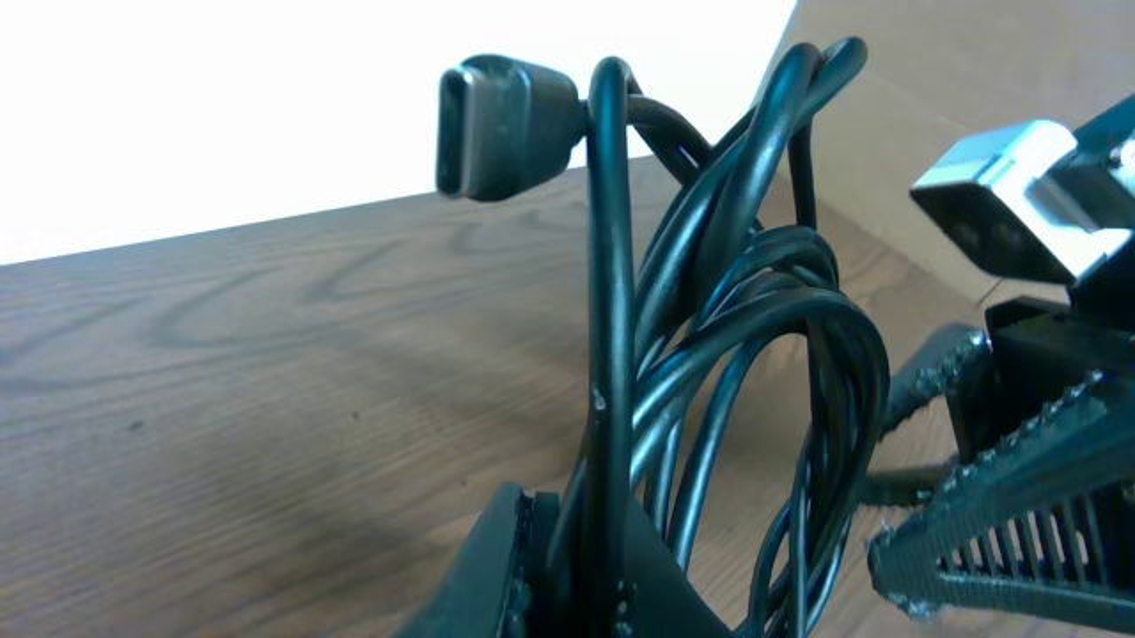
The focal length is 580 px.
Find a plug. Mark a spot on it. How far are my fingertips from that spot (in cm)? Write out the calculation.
Where the fingertips would meet: pixel (566, 522), depth ~ 9.5 cm
Plug: pixel (515, 114), depth ~ 7.4 cm
Forward = object depth - fingertip depth = 7.4 - 9.5 = -2.1 cm
Right of the fingertips ~ -0.6 cm
Down from the fingertips ~ -6.0 cm
Distance = sqrt(forward**2 + right**2 + down**2) = sqrt((-2.1)**2 + (-0.6)**2 + (-6.0)**2) = 6.4 cm
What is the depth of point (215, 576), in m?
0.285
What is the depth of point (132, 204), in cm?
42.2
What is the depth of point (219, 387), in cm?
36.3
